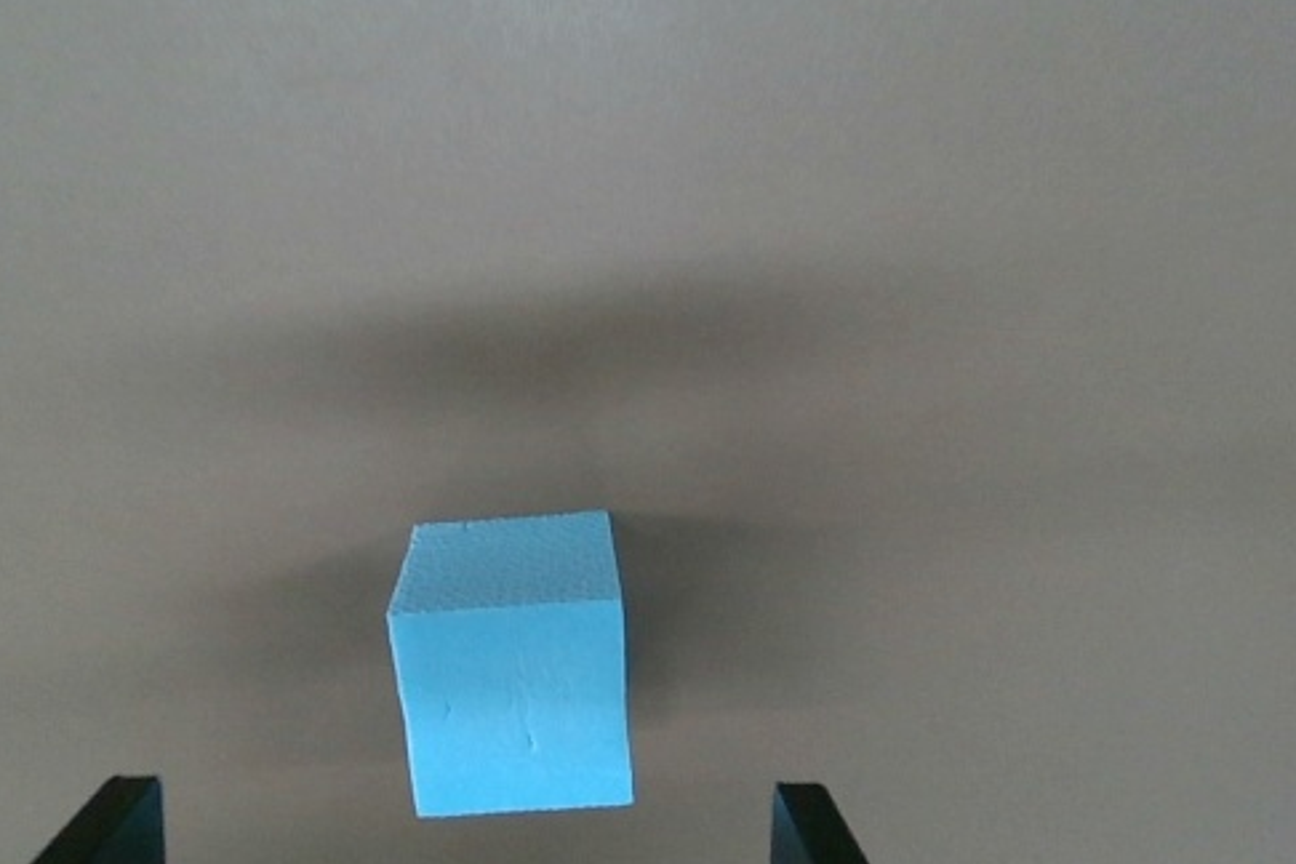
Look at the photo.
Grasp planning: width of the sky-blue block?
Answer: ~2.2 in
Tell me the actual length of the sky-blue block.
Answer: ~3.1 in
